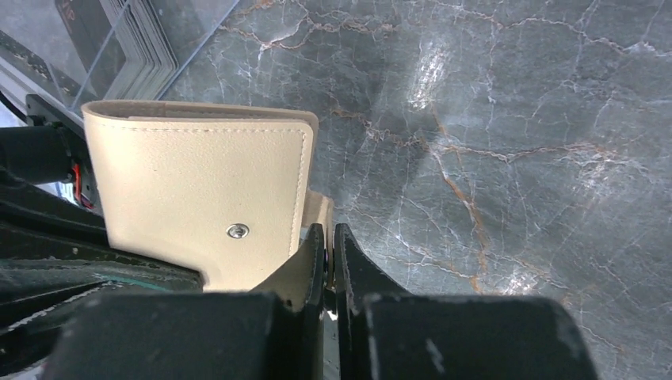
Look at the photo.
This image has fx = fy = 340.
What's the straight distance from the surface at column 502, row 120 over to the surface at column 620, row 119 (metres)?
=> 0.041
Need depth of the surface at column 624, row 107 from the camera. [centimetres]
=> 13.0
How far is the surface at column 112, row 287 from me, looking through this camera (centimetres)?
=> 13.8
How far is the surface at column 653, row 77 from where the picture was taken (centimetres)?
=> 12.4
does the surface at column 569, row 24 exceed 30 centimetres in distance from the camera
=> nope
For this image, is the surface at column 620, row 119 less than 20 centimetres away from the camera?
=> yep
